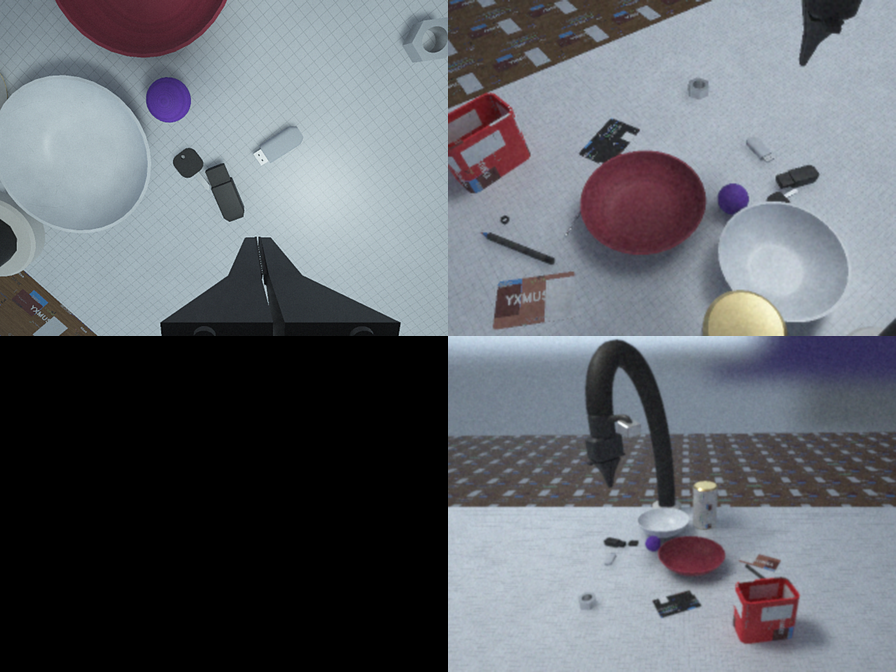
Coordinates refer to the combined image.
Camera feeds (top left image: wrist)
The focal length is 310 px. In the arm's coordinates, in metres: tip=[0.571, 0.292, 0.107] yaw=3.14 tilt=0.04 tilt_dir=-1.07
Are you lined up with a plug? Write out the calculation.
Plug: at (279, 145)
Where the gripper would land: (247, 156)
Offset right in the picture ~ 0.029 m
Offset up in the picture ~ 0.012 m
Picture right, in the arm's axes = (cos(yaw), sin(yaw)) = (cos(3.14), sin(3.14)) = (-1.000, 0.002)
Picture up, in the arm's axes = (-sin(yaw), cos(yaw)) = (-0.002, -1.000)
Move = offset right * picture right + offset up * picture up = 0.029 * (-1.000, 0.002) + 0.012 * (-0.002, -1.000) = (-0.029, -0.012) m
New position = tip + move = (0.571, 0.292) + (-0.029, -0.012) = (0.542, 0.280) m
Length of the move = sqrt((-0.029)**2 + (-0.012)**2) = 0.031 m
Lined up (within 0.02 m)? 0.031 >= 0.02, so no
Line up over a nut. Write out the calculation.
Nut: at (416, 37)
Where the gripper would land: (247, 156)
Offset right in the picture ~ 0.140 m
Offset up in the picture ~ 0.102 m
Picture right, in the arm's axes = (cos(yaw), sin(yaw)) = (cos(3.14), sin(3.14)) = (-1.000, 0.002)
Picture up, in the arm's axes = (-sin(yaw), cos(yaw)) = (-0.002, -1.000)
Move = offset right * picture right + offset up * picture up = 0.140 * (-1.000, 0.002) + 0.102 * (-0.002, -1.000) = (-0.140, -0.102) m
New position = tip + move = (0.571, 0.292) + (-0.140, -0.102) = (0.431, 0.190) m
Length of the move = sqrt((-0.140)**2 + (-0.102)**2) = 0.173 m
Lined up before moving (within 0.02 m)? 0.173 >= 0.02, so no
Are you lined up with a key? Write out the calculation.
Key: at (190, 165)
Where the gripper would land: (247, 156)
Offset right in the picture ~ -0.056 m
Offset up in the picture ~ -0.008 m
Picture right, in the arm's axes = (cos(yaw), sin(yaw)) = (cos(3.14), sin(3.14)) = (-1.000, 0.002)
Picture up, in the arm's axes = (-sin(yaw), cos(yaw)) = (-0.002, -1.000)
Move = offset right * picture right + offset up * picture up = -0.056 * (-1.000, 0.002) + (-0.008) * (-0.002, -1.000) = (0.056, 0.008) m
New position = tip + move = (0.571, 0.292) + (0.056, 0.008) = (0.627, 0.300) m
Length of the move = sqrt(0.056**2 + 0.008**2) = 0.057 m
Lined up (within 0.02 m)? 0.057 >= 0.02, so no
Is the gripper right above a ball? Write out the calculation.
Ball: at (168, 99)
Where the gripper would land: (247, 156)
Offset right in the picture ~ -0.066 m
Offset up in the picture ~ 0.058 m
Picture right, in the arm's axes = (cos(yaw), sin(yaw)) = (cos(3.14), sin(3.14)) = (-1.000, 0.002)
Picture up, in the arm's axes = (-sin(yaw), cos(yaw)) = (-0.002, -1.000)
Move = offset right * picture right + offset up * picture up = -0.066 * (-1.000, 0.002) + 0.058 * (-0.002, -1.000) = (0.066, -0.058) m
New position = tip + move = (0.571, 0.292) + (0.066, -0.058) = (0.637, 0.234) m
Length of the move = sqrt(0.066**2 + (-0.058)**2) = 0.088 m
Lined up (within 0.02 m)? 0.088 >= 0.02, so no
